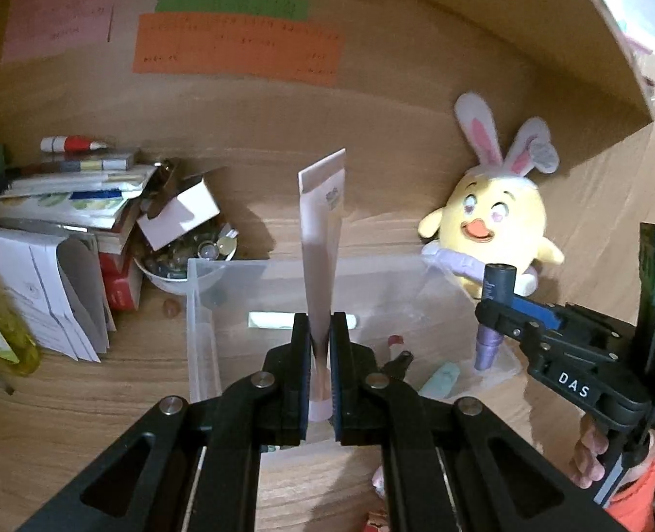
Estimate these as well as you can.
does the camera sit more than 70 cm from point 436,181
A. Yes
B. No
B
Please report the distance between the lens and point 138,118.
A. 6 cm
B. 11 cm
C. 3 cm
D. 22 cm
D
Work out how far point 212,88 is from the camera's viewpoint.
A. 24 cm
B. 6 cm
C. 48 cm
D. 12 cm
A
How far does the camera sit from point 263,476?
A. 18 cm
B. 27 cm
A
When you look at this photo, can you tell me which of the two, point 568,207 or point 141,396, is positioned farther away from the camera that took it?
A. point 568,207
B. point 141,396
A
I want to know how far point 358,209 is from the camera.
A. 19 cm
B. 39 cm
B
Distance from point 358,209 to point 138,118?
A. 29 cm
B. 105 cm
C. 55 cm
A
